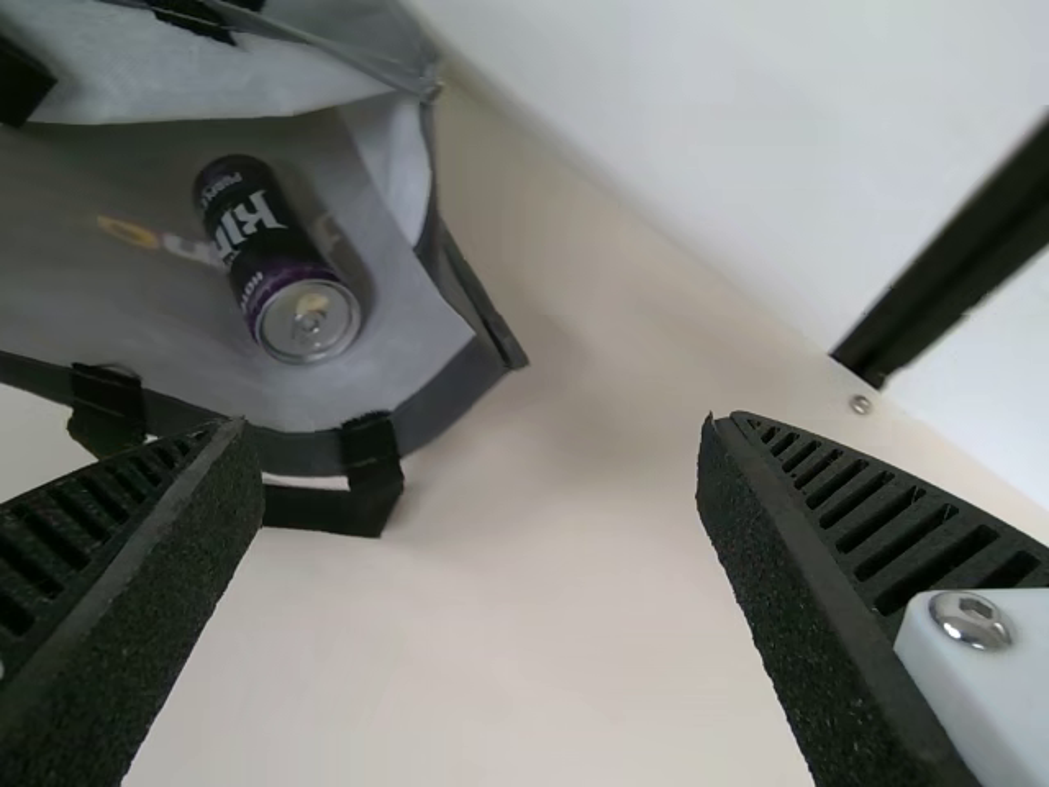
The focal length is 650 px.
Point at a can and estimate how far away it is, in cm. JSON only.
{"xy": [271, 264], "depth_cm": 32.4}
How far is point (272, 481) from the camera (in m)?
0.37
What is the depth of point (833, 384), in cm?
42.6
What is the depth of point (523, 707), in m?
0.33
